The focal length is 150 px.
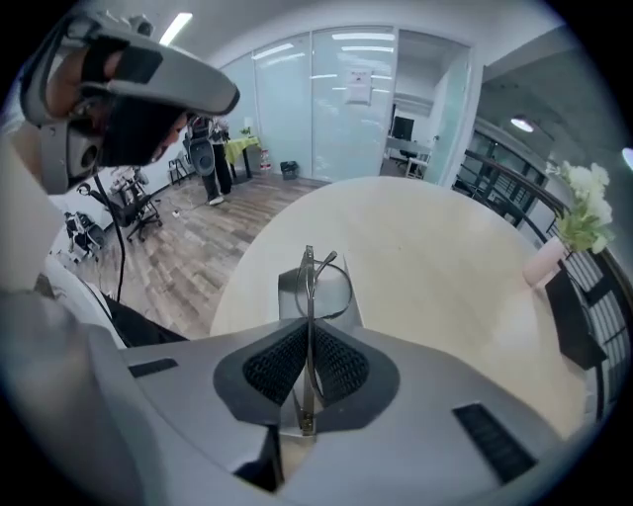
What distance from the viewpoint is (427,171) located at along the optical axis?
6.843 feet

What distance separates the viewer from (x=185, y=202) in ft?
6.707

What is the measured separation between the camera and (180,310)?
855mm

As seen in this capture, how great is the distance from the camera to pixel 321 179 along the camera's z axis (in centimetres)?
239.0

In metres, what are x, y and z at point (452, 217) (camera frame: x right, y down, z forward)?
(0.371, -0.083, 0.314)

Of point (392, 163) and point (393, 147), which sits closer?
point (393, 147)

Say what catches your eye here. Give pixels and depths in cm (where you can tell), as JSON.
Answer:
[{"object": "round desk", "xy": [425, 257], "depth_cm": 22.1}, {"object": "open grey case", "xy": [288, 289], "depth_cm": 18.2}, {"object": "glasses", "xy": [309, 296]}]

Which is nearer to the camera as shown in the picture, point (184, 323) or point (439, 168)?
point (184, 323)

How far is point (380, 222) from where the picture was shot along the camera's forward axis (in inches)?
11.38

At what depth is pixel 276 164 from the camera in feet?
8.353

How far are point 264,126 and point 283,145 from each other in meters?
0.529

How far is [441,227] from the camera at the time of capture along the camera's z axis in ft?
0.922

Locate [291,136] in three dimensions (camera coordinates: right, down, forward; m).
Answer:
(-0.388, -1.846, 2.107)

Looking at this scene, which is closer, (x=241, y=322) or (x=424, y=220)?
(x=241, y=322)

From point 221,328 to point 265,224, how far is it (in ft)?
4.952

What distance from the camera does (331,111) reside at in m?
1.628

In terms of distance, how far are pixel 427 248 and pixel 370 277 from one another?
0.140 meters

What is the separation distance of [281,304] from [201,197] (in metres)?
2.891
